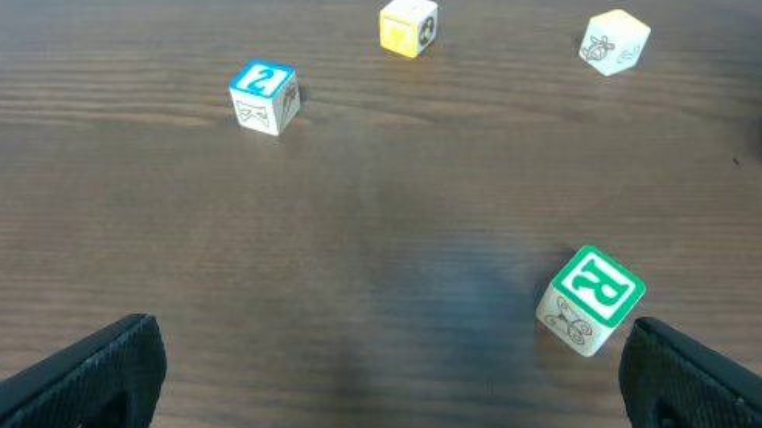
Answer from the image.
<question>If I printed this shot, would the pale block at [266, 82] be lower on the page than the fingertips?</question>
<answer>No.</answer>
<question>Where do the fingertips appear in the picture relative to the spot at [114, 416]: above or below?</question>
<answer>Above.</answer>
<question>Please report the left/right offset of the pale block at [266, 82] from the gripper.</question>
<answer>Left: 7.0 cm.</answer>
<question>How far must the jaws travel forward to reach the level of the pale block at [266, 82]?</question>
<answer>Around 21.0 cm.</answer>
